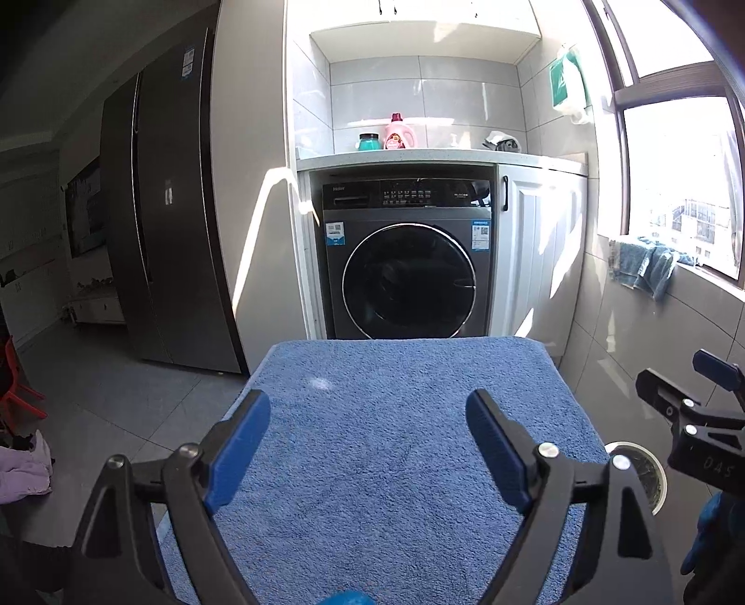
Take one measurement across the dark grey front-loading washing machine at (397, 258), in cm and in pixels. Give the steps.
Physical size ≈ 59.9 cm
Edges: (326, 260), (492, 256)
Apparent size = √((492 - 326)² + (260 - 256)²) = 166 px
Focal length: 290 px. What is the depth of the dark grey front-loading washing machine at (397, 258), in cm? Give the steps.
Depth = focal length × physical size / apparent size = 290 × 59.9 / 166 = 104.6 cm
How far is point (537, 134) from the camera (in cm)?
110.4
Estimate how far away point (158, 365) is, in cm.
143.4
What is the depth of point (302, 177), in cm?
94.4
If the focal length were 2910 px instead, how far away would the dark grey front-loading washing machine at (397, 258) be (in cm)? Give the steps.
Depth = focal length × physical size / apparent size = 2910 × 59.9 / 166 = 1050.1 cm
